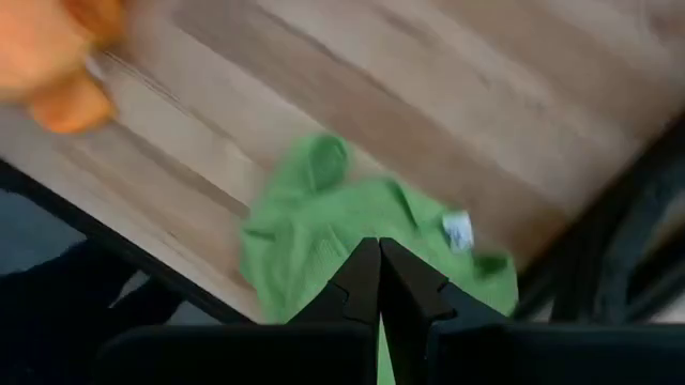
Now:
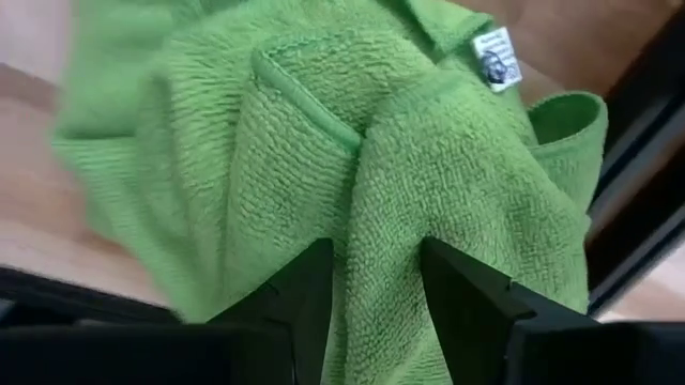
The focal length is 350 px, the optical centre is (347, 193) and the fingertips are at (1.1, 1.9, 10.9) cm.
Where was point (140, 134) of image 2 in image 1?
[276, 241]
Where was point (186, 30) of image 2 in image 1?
[308, 202]
